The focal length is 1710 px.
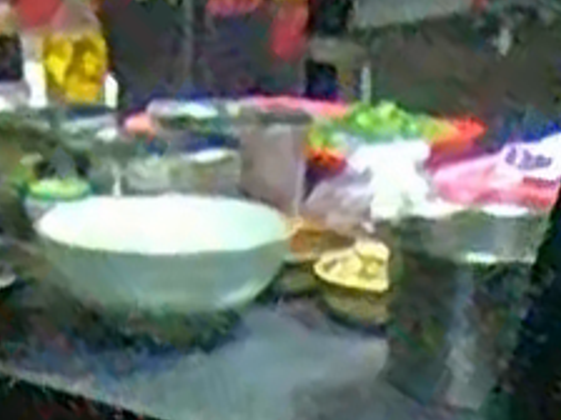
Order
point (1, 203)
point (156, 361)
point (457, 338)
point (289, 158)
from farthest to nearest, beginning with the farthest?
point (289, 158), point (1, 203), point (156, 361), point (457, 338)

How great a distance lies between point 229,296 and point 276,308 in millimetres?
39

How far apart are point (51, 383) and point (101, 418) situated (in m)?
0.047

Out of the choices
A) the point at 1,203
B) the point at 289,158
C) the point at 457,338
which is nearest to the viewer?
the point at 457,338

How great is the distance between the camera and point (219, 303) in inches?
52.41

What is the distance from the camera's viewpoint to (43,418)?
4.106ft

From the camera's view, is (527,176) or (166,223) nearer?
(166,223)

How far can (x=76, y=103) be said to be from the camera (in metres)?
1.729

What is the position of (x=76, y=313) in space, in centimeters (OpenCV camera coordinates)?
(-15.7, 8.0, 131.2)

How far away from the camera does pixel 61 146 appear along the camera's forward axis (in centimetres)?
152.4

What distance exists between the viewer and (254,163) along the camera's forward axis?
158.0 cm

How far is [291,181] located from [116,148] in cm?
18.0

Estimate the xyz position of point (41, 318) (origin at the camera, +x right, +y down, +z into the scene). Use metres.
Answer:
(-0.183, 0.084, 1.305)

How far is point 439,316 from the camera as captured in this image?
1185 mm

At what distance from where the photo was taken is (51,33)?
1.785m

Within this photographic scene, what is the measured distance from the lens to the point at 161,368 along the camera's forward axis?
1.281m

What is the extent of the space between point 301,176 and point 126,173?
0.214 meters

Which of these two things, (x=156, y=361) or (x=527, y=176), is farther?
(x=527, y=176)

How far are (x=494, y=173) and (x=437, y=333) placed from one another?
41.5 centimetres

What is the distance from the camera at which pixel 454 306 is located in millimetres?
1187

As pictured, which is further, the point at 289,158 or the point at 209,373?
the point at 289,158

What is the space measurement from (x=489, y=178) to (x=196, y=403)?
43.9cm

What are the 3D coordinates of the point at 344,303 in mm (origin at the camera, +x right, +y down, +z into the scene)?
(49, 72, 1326)
